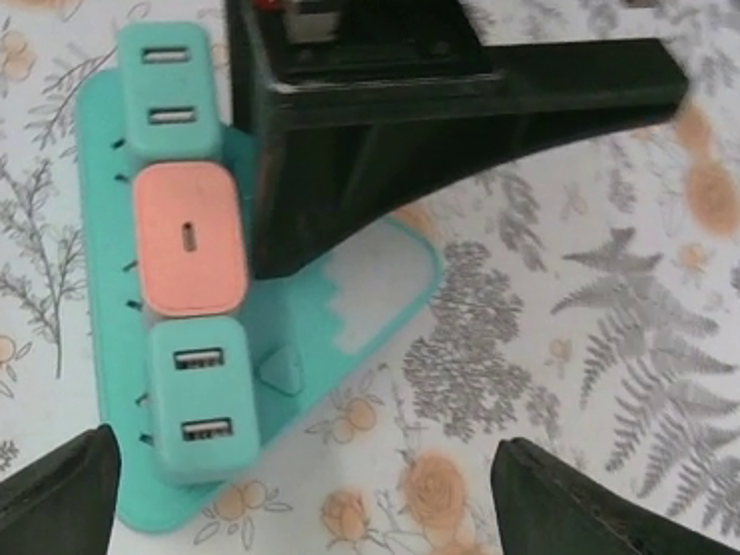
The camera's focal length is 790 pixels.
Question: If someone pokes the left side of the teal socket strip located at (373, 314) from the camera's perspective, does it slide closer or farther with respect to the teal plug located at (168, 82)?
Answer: farther

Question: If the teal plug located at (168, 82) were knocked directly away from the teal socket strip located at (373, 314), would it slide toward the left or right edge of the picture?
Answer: left

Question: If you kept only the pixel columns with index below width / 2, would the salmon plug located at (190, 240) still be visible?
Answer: yes

